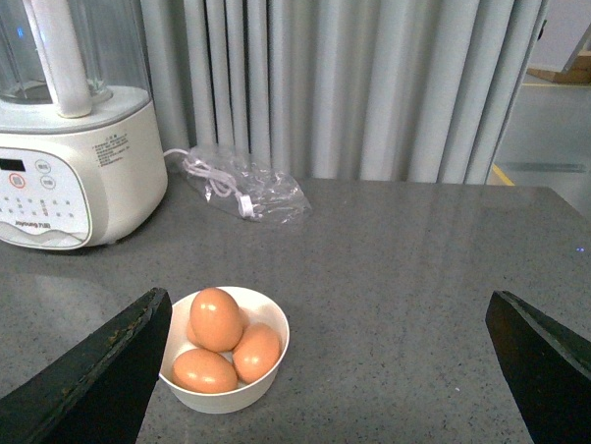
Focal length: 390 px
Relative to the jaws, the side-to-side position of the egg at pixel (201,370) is eight centimetres left.
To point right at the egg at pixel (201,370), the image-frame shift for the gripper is down.
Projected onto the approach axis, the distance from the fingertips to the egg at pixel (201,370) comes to thirteen centimetres.
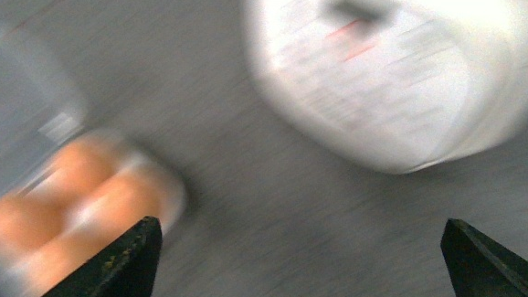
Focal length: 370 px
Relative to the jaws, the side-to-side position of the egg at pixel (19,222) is fifteen centimetres left.
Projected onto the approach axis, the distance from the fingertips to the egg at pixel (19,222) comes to eight centimetres.
